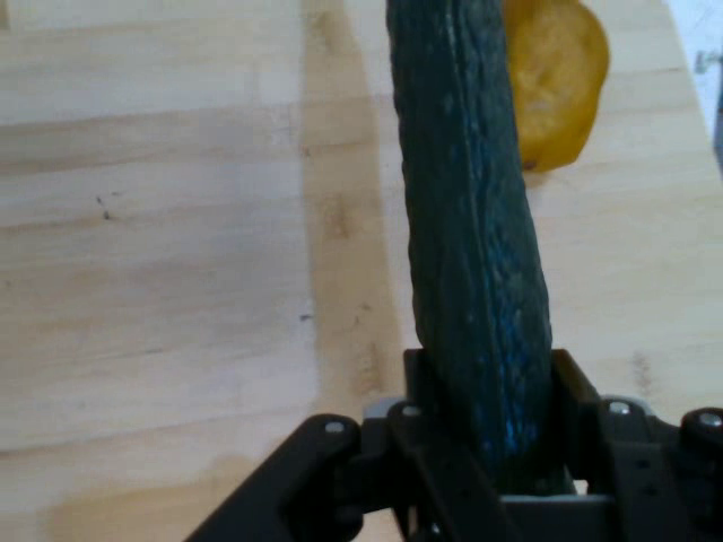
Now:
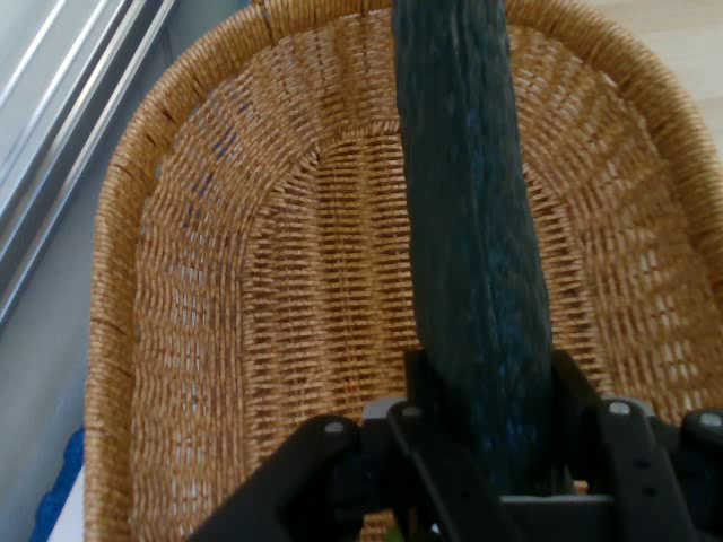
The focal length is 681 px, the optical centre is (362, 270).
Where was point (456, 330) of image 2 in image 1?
moved
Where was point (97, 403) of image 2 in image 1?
out of view
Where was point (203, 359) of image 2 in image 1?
out of view
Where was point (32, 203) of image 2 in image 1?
out of view
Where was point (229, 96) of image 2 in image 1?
out of view
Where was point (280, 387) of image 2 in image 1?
out of view
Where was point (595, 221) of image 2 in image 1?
out of view
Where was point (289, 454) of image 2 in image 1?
on the gripper
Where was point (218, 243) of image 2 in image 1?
out of view
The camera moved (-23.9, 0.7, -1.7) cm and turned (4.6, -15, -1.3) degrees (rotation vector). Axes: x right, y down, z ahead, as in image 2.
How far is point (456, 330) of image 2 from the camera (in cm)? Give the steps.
In image 1: it moved, so can't triangulate
Estimated depth ~ 15.3 cm
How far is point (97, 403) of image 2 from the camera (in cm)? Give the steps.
In image 1: out of view, so can't triangulate
Estimated depth ~ 25.5 cm
